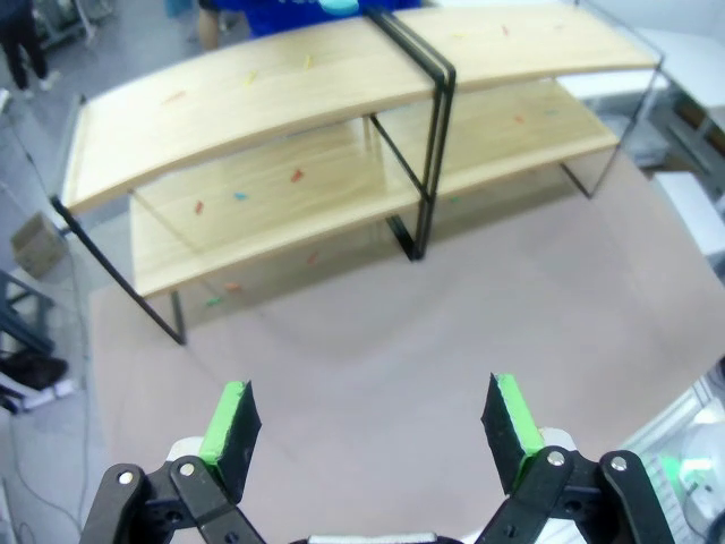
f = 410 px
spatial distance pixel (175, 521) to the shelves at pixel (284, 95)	38.6 centimetres
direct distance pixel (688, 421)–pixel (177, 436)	94.6 centimetres
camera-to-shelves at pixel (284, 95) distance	38.1 centimetres
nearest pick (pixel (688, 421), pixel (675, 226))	pixel (688, 421)
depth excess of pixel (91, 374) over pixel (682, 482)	72.9 centimetres
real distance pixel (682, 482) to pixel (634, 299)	40.5 centimetres
